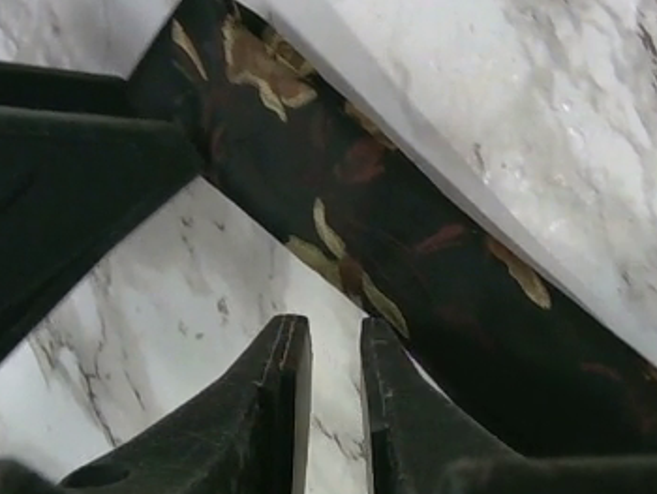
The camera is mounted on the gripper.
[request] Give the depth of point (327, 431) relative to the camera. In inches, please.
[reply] 7.9 in
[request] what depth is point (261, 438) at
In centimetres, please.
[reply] 8.7 cm
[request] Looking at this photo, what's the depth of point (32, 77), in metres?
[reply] 0.184 m
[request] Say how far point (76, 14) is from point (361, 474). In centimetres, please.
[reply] 17.3 cm
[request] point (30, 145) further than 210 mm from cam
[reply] Nope
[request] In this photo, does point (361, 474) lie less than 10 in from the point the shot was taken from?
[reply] Yep
